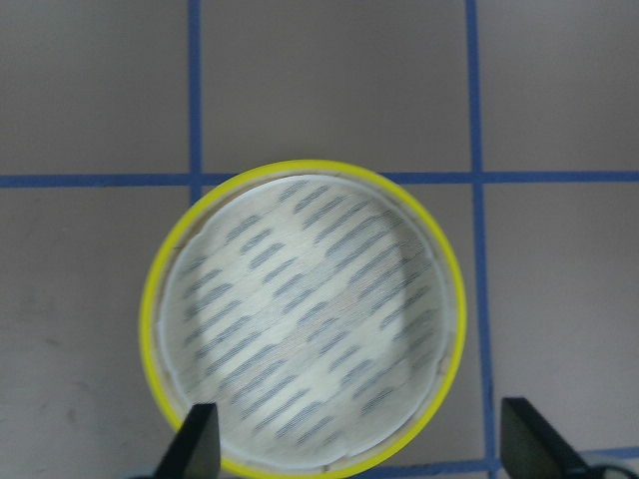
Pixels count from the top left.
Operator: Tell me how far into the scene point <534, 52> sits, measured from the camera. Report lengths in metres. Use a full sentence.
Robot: Point <534, 52> lies at roughly 0.410 metres from the camera.
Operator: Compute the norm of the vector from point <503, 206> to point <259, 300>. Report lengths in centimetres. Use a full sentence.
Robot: Point <503, 206> and point <259, 300> sit about 22.2 centimetres from each other.
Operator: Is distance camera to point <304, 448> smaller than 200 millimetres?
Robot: no
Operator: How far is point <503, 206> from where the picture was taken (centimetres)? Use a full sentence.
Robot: Point <503, 206> sits 39.7 centimetres from the camera.
